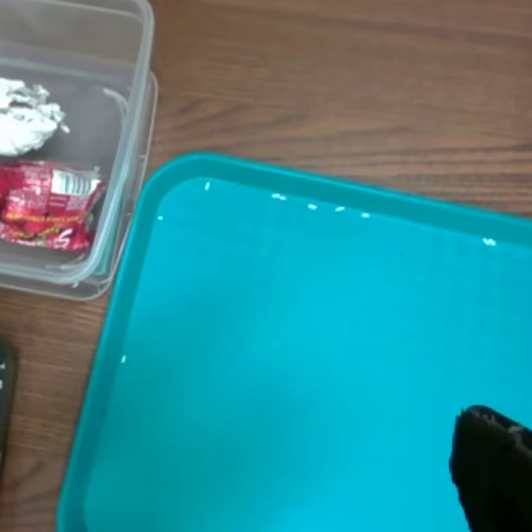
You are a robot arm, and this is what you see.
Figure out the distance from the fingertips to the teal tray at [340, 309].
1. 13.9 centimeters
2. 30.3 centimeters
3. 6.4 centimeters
2
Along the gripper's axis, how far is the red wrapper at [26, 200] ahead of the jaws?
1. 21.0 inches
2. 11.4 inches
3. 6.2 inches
2
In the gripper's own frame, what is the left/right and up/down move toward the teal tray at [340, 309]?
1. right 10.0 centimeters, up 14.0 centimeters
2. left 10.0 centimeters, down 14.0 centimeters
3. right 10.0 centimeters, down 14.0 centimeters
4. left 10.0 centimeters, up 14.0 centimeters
3
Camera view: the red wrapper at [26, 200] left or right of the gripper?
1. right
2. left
2
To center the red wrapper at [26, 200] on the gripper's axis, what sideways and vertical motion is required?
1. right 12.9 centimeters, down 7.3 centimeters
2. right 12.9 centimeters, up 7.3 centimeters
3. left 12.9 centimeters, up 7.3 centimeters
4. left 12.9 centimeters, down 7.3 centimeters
4
